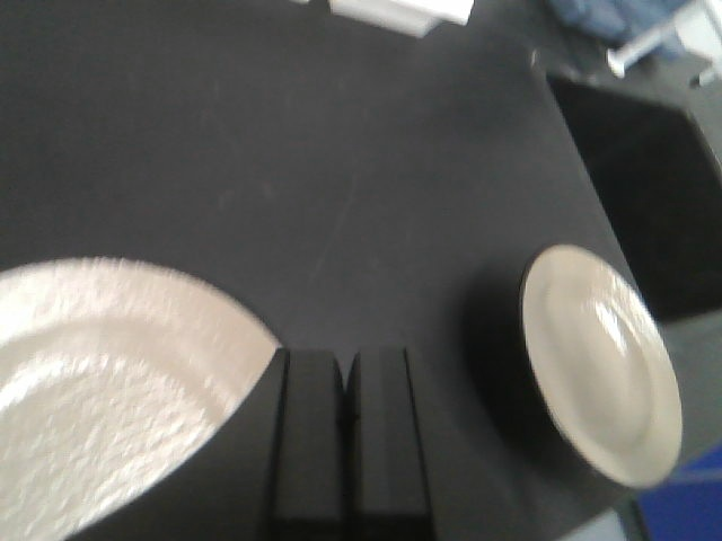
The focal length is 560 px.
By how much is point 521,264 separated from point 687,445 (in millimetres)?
265

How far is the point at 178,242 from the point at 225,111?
13.2cm

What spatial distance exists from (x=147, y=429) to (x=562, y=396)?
1.099ft

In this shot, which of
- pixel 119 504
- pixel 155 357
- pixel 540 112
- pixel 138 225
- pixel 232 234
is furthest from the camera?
pixel 540 112

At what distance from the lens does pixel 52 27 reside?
0.393 m

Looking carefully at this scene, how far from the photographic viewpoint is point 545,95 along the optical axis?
75.9 centimetres

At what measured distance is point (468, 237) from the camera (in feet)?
1.797

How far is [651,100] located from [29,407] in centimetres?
101.8

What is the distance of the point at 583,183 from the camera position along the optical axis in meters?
0.715

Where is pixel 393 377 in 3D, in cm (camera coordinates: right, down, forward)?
(0.8, 2.4, 10.3)

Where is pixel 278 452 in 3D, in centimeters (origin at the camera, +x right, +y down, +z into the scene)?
(-1.0, 3.1, 8.3)

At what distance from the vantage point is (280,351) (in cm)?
11.5

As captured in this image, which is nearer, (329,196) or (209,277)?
(209,277)

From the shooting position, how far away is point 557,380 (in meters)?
0.469

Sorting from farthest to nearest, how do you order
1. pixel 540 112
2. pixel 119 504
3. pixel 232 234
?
pixel 540 112 > pixel 232 234 > pixel 119 504

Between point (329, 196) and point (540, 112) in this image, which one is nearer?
point (329, 196)

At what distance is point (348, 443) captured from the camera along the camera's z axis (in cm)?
8.9

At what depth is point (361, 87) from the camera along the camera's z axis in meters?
0.563

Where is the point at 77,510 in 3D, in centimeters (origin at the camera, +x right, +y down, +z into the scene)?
(-12.3, 12.0, 25.6)

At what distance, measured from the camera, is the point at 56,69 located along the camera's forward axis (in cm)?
38.3

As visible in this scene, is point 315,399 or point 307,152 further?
point 307,152

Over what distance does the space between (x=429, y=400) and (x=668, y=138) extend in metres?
1.141

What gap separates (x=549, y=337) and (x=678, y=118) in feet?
2.531
